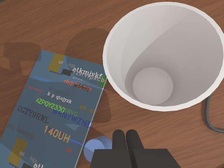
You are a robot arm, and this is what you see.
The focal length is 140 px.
Q: Where along the depth axis is the cylinder at 96,144, counting from the camera?
A: 3 inches
B: 6 inches
A: B
Q: Estimate the distance that separates the cup at 165,56 and the cylinder at 96,144.
A: 5 inches
B: 2 inches
A: A
Q: Okay, the book at 53,113 versus the spot at 49,7: which one's closer to the camera?
A: the book at 53,113
B: the spot at 49,7
A: A
Q: Pick the nearer of the spot at 12,27 and the cup at 165,56.
A: the spot at 12,27
B: the cup at 165,56
A: B
Q: How far back from the lens is the spot at 174,97?
A: 4 inches
B: 6 inches
A: B
